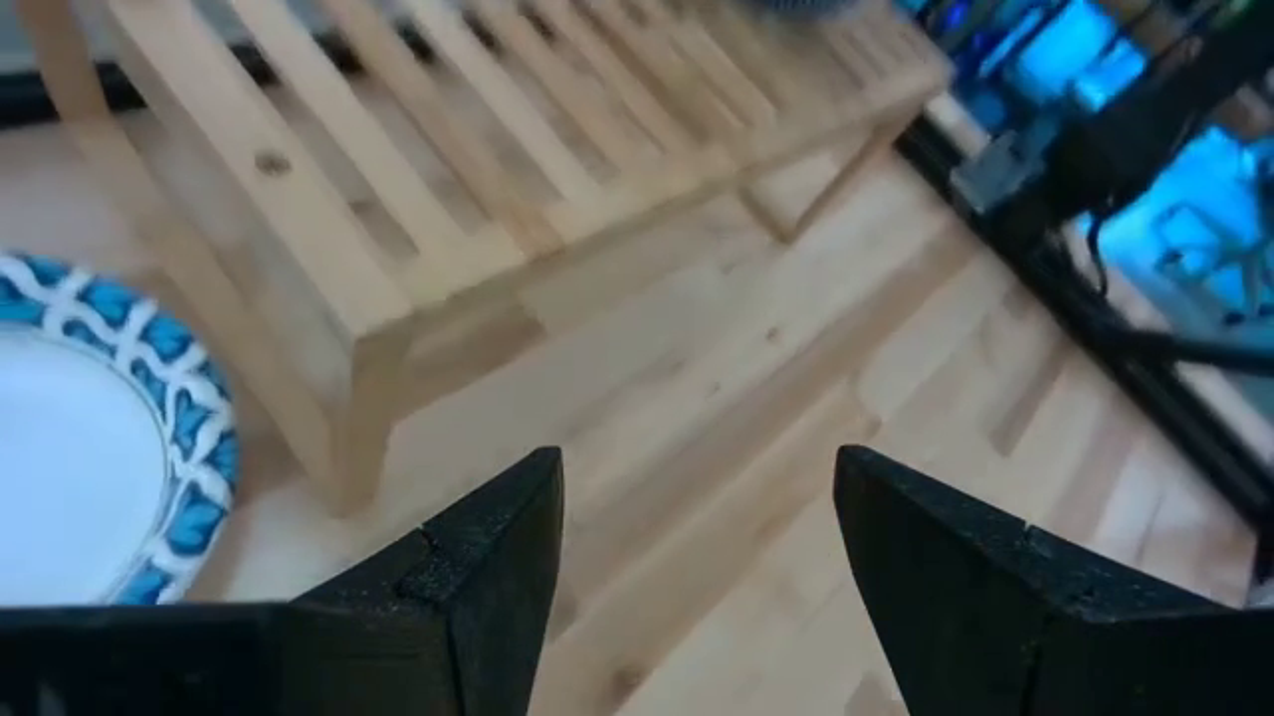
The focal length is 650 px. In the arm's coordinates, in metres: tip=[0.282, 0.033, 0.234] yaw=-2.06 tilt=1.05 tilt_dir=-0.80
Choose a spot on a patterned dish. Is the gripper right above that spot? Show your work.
Patterned dish: pixel (116, 418)
Going straight down, the gripper lands at: (416, 685)
Error right in the picture ≈ -0.144 m
Error up in the picture ≈ 0.091 m
Picture right, in the arm's axes = (cos(yaw), sin(yaw)) = (cos(-2.06), sin(-2.06)) = (-0.470, -0.883)
Picture up, in the arm's axes = (-sin(yaw), cos(yaw)) = (0.883, -0.470)
Move = error right × picture right + error up × picture up = -0.144 × (-0.470, -0.883) + 0.091 × (0.883, -0.470) = (0.148, 0.084) m
Target = tip + move = (0.282, 0.033) + (0.148, 0.084) = (0.430, 0.117) m
Length of the move = √(0.148² + 0.084²) = 0.170 m
Lined up (within 0.02 m)? 0.170 ≥ 0.02, so no
